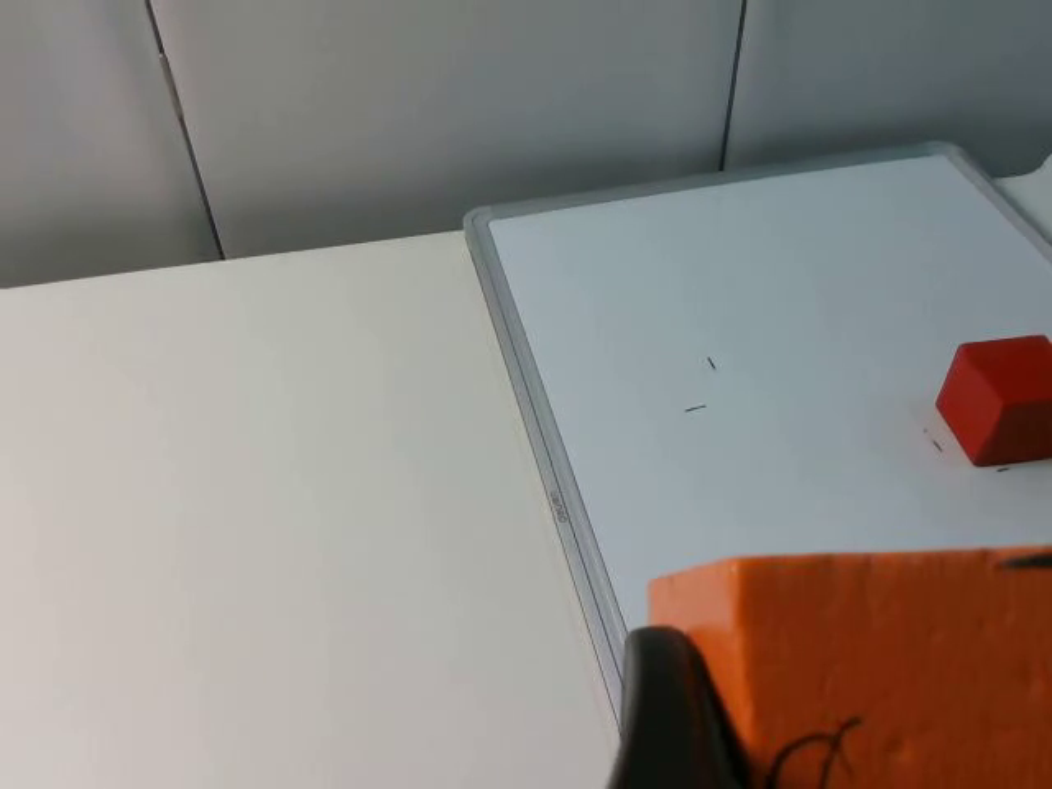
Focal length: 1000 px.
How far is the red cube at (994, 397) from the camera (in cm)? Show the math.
Physical size ≈ 6.8 cm
Edges: (994, 341), (994, 464)
Apparent size = 464 - 341 = 123 px
Depth = focal length × physical size / apparent size = 1000 × 6.8 / 123 = 55.3 cm
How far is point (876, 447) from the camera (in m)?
0.58
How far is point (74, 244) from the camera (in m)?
0.75
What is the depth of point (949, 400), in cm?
57.7
